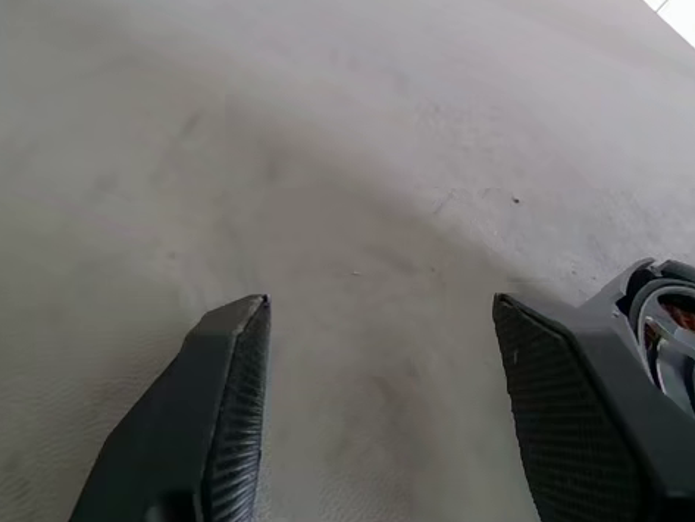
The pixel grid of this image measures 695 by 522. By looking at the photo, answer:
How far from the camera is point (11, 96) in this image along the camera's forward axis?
0.12 m

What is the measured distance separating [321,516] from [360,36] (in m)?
0.18

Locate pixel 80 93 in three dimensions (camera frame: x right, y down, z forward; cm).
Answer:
(-6.0, -3.8, 12.6)

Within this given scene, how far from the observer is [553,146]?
0.24 metres

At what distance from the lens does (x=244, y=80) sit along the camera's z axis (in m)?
0.16

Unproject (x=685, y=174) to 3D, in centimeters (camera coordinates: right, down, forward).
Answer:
(17.2, -4.4, 29.9)

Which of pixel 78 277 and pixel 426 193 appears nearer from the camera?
pixel 78 277

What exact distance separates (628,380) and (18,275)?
0.09 m

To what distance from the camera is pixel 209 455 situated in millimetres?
69

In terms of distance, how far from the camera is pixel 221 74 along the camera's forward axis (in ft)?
0.51

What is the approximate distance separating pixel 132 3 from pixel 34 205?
0.08 meters

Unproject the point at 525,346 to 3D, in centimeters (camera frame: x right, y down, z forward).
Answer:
(3.1, 1.5, 10.2)

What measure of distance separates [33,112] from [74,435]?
0.07 m

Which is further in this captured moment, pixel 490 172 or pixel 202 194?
pixel 490 172

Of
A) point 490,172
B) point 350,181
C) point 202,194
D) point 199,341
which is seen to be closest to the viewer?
point 199,341

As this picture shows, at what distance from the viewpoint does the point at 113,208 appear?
0.11 meters

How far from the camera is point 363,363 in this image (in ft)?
0.39

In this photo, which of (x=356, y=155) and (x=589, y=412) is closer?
(x=589, y=412)

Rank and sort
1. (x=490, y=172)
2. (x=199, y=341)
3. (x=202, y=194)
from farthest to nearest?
(x=490, y=172) > (x=202, y=194) > (x=199, y=341)

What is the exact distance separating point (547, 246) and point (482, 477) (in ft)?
0.30

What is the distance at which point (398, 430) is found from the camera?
0.365ft

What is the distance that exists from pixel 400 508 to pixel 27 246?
0.08 m

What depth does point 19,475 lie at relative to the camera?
0.08 m
